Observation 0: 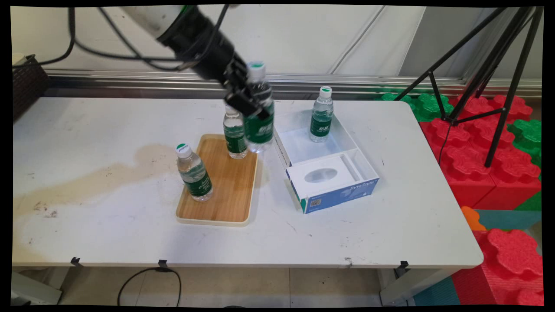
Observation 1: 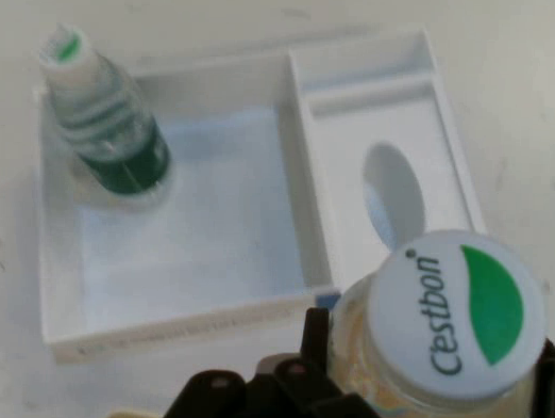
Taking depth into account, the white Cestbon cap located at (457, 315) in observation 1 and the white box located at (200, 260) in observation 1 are 389 mm apart.
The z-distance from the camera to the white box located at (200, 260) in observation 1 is 512 mm.
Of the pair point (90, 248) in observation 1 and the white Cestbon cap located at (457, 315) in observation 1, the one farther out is point (90, 248) in observation 1.
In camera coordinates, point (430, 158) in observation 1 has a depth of 486 mm.
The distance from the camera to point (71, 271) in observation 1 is 495 mm.
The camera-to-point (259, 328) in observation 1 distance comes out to 477 mm.
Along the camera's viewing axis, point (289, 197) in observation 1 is 527 mm out.
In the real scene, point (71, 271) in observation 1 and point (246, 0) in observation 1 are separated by 296 mm, point to point.
